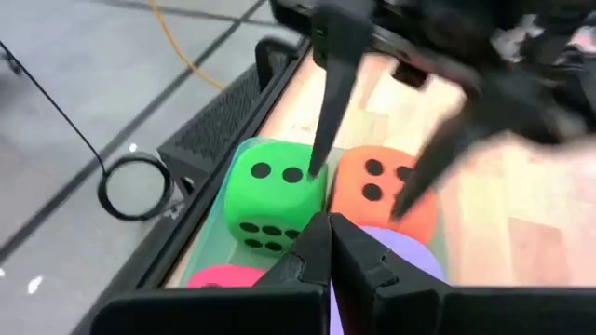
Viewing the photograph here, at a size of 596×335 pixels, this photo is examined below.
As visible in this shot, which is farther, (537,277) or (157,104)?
(157,104)

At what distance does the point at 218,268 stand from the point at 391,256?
0.16 meters

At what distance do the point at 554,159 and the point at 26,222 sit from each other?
1.76 m

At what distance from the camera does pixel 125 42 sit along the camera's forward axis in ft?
7.21

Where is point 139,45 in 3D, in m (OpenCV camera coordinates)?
(-1.168, -0.909, 2.165)

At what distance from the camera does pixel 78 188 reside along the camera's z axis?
4.539 feet

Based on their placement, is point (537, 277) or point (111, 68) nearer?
point (537, 277)

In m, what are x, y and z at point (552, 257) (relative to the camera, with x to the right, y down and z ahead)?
(0.231, 0.080, 0.273)

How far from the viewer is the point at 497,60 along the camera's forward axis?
0.12 metres

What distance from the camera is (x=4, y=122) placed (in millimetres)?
1677

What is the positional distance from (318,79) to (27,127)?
6.395ft

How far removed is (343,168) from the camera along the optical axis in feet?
0.78

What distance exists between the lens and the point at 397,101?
41.6cm

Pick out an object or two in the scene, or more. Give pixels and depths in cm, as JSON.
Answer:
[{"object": "green die", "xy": [270, 201], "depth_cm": 21.5}]

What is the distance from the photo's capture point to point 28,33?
2.32 meters

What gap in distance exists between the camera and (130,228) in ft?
4.08

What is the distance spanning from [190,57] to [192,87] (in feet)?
1.15

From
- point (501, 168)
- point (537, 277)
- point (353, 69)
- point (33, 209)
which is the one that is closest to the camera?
point (353, 69)
